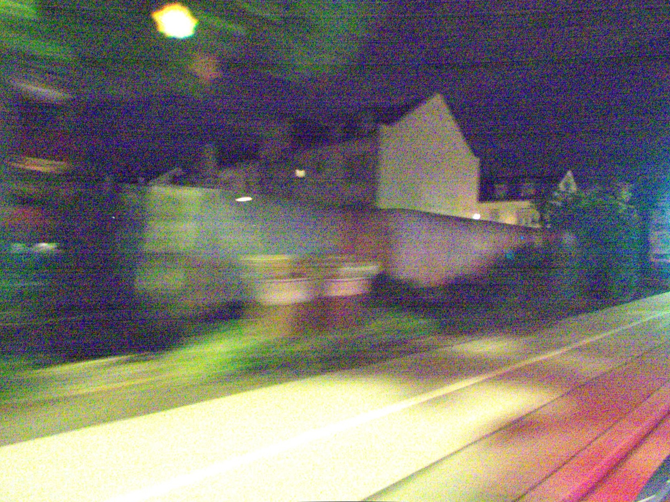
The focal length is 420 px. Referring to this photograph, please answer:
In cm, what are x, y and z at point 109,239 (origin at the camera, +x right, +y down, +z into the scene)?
(-379, -18, 714)

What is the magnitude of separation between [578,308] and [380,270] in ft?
16.7

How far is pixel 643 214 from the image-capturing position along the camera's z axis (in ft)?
48.4

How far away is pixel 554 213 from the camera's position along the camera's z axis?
19942 millimetres

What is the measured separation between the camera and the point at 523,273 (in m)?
8.75

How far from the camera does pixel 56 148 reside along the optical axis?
47.4ft

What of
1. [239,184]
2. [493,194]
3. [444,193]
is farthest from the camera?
[493,194]

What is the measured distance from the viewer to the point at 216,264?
5527 millimetres

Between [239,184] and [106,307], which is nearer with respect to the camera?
[106,307]

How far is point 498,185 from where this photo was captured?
137ft

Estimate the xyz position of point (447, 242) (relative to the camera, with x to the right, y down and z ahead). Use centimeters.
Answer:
(218, -16, 794)

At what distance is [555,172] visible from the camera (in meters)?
40.5

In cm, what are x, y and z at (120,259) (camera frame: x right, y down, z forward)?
(-354, 13, 702)

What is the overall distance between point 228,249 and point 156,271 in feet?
3.90

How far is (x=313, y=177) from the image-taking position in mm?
26121

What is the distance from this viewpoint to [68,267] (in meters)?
6.69

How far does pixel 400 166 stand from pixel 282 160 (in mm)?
9252

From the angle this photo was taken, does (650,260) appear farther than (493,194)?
No

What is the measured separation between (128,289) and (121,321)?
0.66 metres

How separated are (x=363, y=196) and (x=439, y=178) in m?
5.62

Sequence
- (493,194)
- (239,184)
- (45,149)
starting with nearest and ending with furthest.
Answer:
1. (45,149)
2. (239,184)
3. (493,194)

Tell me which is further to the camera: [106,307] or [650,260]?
[650,260]

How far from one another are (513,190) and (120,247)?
40920 millimetres
